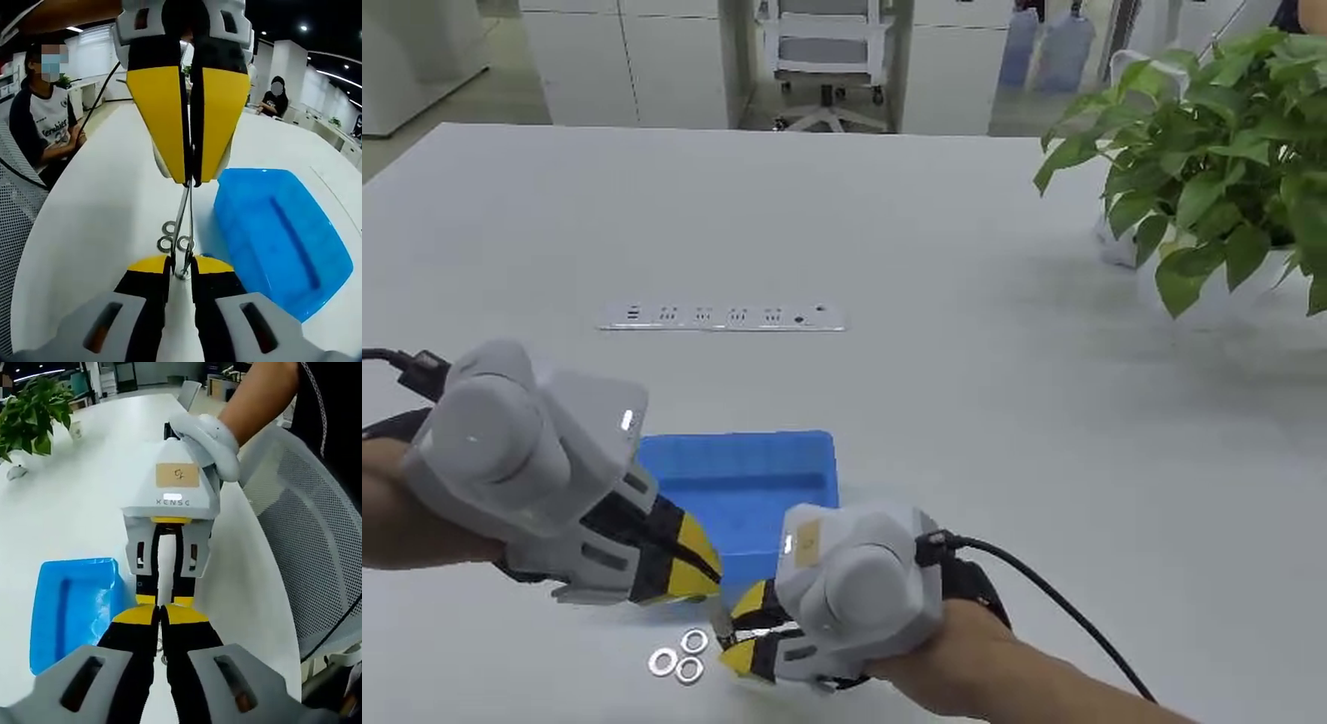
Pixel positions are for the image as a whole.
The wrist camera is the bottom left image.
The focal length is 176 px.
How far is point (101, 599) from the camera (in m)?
0.227
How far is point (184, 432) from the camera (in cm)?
10.2
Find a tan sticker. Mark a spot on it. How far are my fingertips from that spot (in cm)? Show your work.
Where the fingertips would meet: pixel (163, 607), depth ≈ 11.6 cm
Tan sticker: pixel (177, 475), depth ≈ 9.8 cm
Ahead = object depth − fingertip depth = 9.8 − 11.6 = -1.8 cm
Right of the fingertips ≈ 0.8 cm
Down from the fingertips ≈ -8.8 cm
Total distance = √(ahead² + right² + down²) = √((-1.8)² + 0.8² + (-8.8)²) = 9.0 cm
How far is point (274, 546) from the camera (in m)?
0.311
